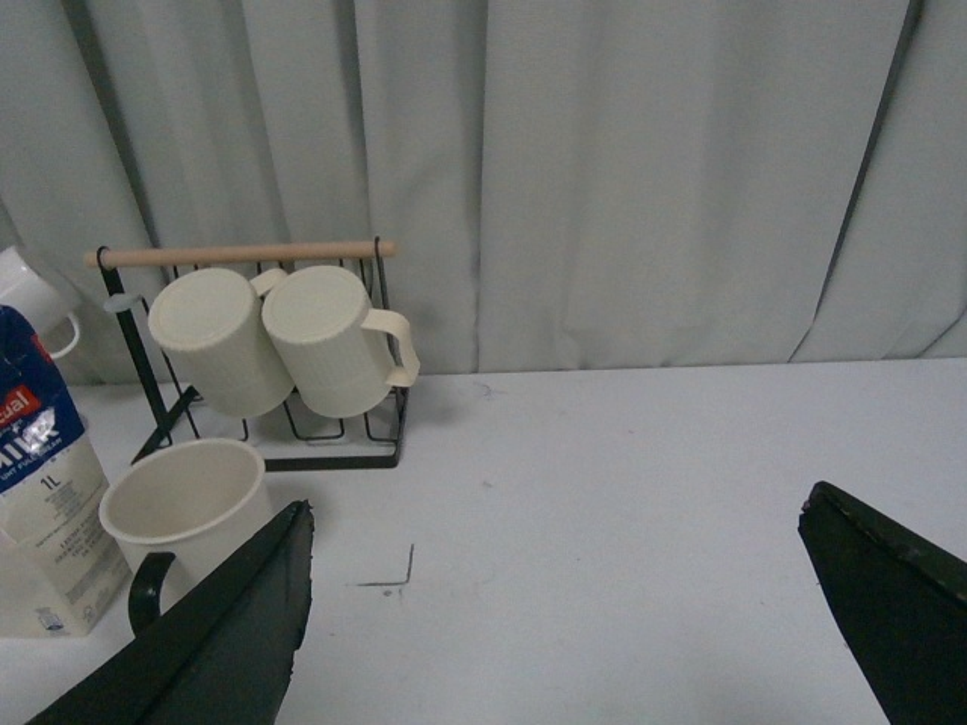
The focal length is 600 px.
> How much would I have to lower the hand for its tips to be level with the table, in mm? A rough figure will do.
261 mm
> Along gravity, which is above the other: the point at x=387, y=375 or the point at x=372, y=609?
The point at x=387, y=375
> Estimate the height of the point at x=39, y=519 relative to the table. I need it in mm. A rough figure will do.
89 mm
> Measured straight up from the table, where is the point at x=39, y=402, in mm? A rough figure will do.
150 mm
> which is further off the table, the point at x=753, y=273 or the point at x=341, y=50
The point at x=341, y=50
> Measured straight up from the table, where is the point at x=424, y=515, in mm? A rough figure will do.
0 mm
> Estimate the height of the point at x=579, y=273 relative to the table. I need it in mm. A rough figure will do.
120 mm
